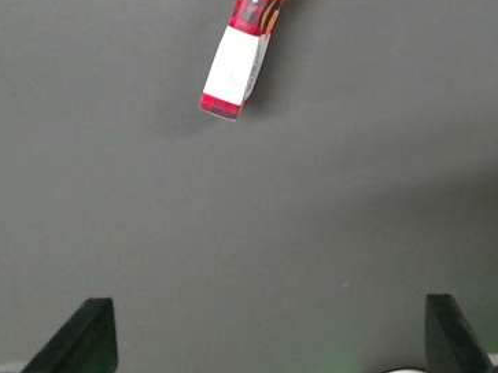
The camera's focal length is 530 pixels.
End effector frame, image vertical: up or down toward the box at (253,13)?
up
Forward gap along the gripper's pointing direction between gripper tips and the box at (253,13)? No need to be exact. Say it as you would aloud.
thirty-nine centimetres
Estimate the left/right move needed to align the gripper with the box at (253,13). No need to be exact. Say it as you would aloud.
left by four centimetres
